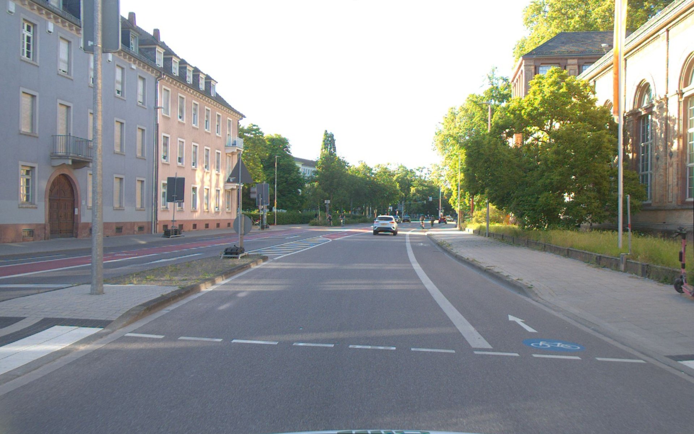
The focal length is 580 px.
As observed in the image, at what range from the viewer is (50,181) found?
30683 millimetres

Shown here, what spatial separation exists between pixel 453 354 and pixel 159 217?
39963 mm

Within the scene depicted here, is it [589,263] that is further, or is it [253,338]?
[589,263]

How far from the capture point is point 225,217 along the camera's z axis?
57.3 metres

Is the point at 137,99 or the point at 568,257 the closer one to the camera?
the point at 568,257

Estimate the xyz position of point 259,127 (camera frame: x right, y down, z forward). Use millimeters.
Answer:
(-12376, -10918, 77413)

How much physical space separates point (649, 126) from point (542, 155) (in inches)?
232

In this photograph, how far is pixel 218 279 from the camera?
39.2 ft

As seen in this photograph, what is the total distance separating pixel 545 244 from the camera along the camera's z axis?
2400cm

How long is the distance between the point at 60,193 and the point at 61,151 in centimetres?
214

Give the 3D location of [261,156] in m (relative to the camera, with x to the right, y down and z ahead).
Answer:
(-11.84, -7.05, 75.66)

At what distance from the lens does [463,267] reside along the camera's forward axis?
62.5 feet

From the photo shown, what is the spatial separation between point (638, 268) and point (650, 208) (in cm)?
1467

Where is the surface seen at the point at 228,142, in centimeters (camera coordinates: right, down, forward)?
(-1246, -682, 5883)

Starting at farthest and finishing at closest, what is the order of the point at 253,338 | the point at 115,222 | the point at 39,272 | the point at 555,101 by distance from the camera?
the point at 115,222 > the point at 555,101 > the point at 39,272 > the point at 253,338

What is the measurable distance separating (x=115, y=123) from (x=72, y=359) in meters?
33.9

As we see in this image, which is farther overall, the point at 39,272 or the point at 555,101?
the point at 555,101

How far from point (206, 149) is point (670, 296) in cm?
4590

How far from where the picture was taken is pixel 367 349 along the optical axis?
6681 millimetres

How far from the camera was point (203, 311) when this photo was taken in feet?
29.0

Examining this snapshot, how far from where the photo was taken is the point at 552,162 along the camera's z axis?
1025 inches

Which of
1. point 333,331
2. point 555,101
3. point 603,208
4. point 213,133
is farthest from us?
point 213,133

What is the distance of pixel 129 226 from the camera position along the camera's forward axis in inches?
1523
